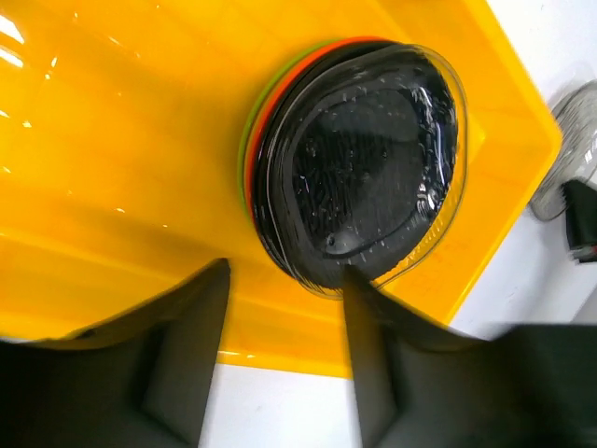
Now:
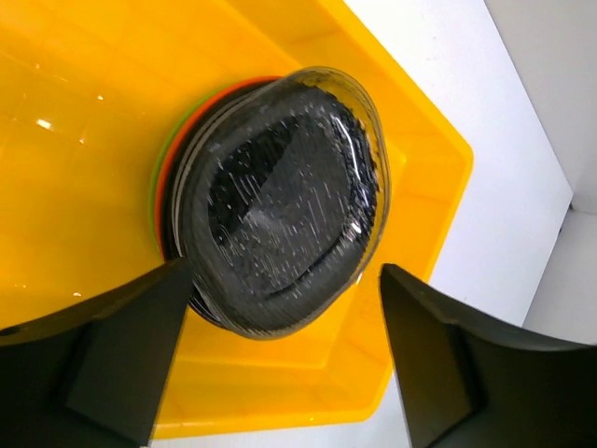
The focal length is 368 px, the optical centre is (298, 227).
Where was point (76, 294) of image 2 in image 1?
[164, 226]
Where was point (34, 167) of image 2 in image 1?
[145, 106]
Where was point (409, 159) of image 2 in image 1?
[490, 138]
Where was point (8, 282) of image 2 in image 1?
[114, 207]
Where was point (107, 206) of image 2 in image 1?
[201, 150]
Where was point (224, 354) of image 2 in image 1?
[280, 300]
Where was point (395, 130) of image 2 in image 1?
[482, 107]
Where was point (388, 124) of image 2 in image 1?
[477, 100]
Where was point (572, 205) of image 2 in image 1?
out of view
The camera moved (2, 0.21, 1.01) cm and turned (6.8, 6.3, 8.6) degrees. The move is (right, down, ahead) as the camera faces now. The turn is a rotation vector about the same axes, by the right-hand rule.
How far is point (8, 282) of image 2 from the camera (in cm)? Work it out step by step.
Match in image 1: (114, 207)
Lens distortion: small
With the camera's turn undone = (114, 207) rotated by (-6.8, -6.3, -8.6) degrees = (62, 284)
Disparity in x = 62 - 8 = 54 px
Pixels from centre = 62 - 298 = -236 px
Depth = (focal length × move right - pixels from centre × move ahead) / disparity = (368 × 2 - (-236) × 1.01) / 54 = (736 - (-238.36)) / 54 = 974.36 / 54 = 18.0 cm
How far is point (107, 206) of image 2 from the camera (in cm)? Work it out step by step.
Match in image 1: (201, 150)
Lens distortion: small
With the camera's turn undone = (201, 150) rotated by (-6.8, -6.3, -8.6) degrees = (151, 211)
Disparity in x = 151 - 107 = 44 px
Pixels from centre = 151 - 298 = -147 px
Depth = (focal length × move right - pixels from centre × move ahead) / disparity = (368 × 2 - (-147) × 1.01) / 44 = (736 - (-148.47)) / 44 = 884.47 / 44 = 20.1 cm
